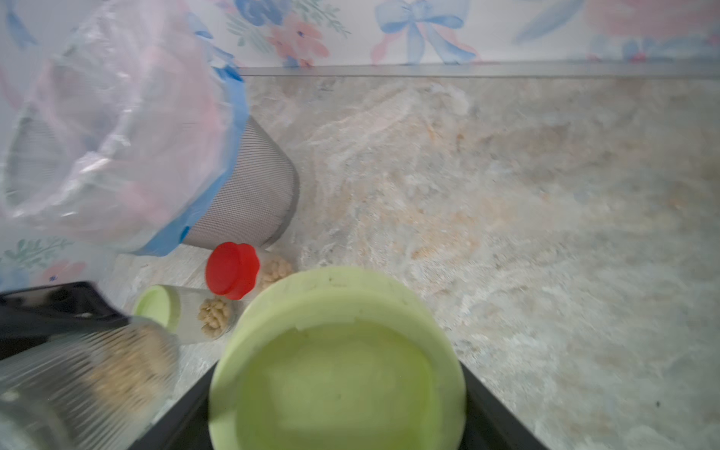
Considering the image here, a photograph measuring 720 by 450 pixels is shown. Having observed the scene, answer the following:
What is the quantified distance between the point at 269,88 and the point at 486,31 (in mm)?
444

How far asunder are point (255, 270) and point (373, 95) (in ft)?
1.189

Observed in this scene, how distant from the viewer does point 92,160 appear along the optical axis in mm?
194

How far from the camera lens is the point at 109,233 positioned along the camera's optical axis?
0.794 feet

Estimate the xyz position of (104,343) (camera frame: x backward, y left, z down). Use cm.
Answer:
(-15.3, 16.5, 7.1)

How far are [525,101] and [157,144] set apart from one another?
46.9cm

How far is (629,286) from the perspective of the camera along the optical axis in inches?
11.89

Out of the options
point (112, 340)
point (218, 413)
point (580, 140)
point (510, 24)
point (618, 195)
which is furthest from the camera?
point (510, 24)

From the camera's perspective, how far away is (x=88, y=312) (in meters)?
0.162

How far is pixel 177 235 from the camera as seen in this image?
0.923ft

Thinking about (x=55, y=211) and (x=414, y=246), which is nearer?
(x=55, y=211)

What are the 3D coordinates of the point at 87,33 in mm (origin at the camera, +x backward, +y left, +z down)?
(-309, 355, -232)

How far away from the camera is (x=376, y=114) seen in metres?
0.472

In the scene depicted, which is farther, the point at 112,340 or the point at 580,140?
the point at 580,140

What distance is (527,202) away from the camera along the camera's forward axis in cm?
35.5

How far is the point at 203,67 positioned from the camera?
24.4 cm

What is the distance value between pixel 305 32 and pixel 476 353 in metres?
0.601

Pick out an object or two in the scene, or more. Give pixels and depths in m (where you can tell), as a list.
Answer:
- red-lidded jar (232, 269): 0.316 m
- green-lidded jar (179, 310): 0.338 m
- bag-lined bin (255, 195): 0.367 m
- loose green lid (338, 373)
